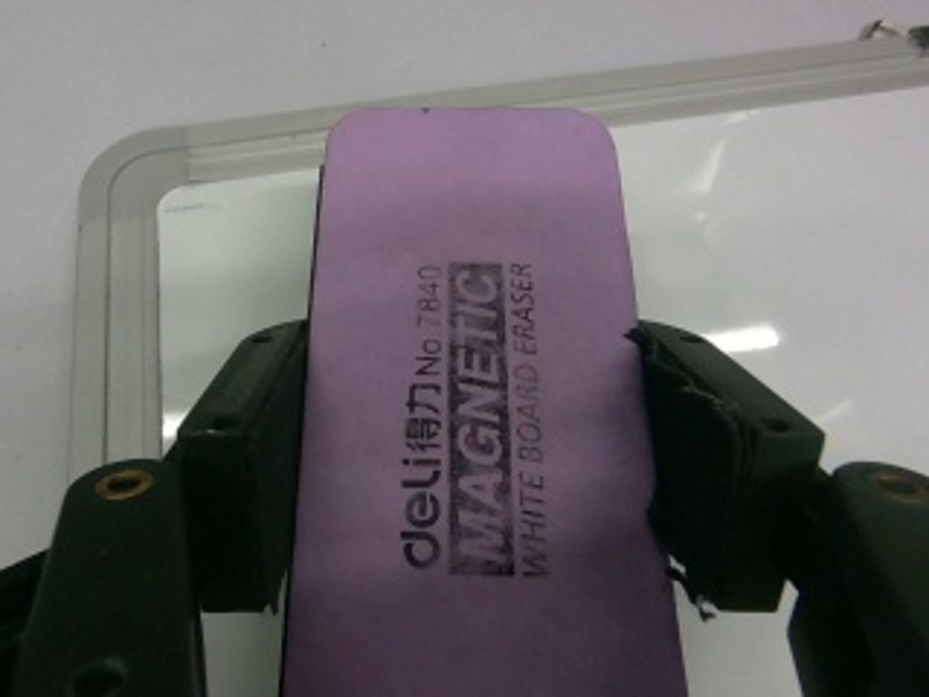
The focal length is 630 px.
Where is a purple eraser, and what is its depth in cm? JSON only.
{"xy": [480, 585], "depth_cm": 7.6}
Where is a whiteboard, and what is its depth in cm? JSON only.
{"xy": [825, 213], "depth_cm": 14.7}
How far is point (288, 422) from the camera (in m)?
0.078
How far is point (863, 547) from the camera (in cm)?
5.6
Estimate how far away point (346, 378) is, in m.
0.085
